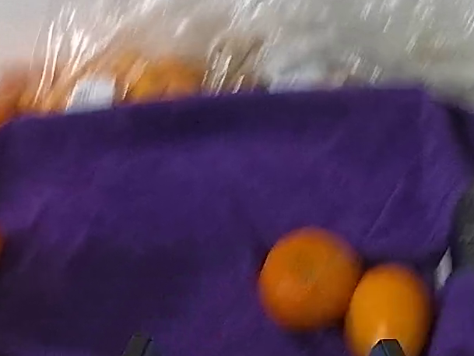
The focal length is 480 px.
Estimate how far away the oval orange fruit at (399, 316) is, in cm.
18.4
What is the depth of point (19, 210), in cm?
31.2
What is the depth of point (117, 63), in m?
0.40
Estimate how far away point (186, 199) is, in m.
0.29
